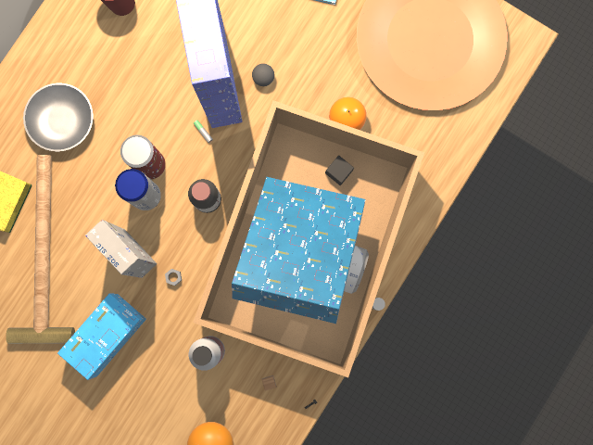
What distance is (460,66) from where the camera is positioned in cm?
145.0

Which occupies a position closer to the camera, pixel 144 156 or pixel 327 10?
pixel 144 156

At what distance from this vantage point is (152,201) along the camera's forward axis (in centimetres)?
137.3

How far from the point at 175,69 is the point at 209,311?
0.433m

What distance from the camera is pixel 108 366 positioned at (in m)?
1.400

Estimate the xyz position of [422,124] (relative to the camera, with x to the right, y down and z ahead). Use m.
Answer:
(0.224, -0.173, 1.444)

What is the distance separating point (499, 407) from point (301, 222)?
121.9cm

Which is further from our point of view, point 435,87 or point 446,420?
point 446,420

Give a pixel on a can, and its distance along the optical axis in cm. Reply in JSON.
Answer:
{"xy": [137, 189], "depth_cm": 129.5}

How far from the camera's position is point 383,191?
142.9 cm

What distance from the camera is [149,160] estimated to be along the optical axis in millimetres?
1303

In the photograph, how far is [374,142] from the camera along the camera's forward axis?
1325 millimetres

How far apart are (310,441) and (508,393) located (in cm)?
56.3

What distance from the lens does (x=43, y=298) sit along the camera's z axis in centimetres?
138.6

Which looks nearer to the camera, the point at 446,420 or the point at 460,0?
the point at 460,0

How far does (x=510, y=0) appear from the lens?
7.777 feet

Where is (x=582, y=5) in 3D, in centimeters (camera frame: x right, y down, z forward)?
(83.1, -63.2, 237.0)

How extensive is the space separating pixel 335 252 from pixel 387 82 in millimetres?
350
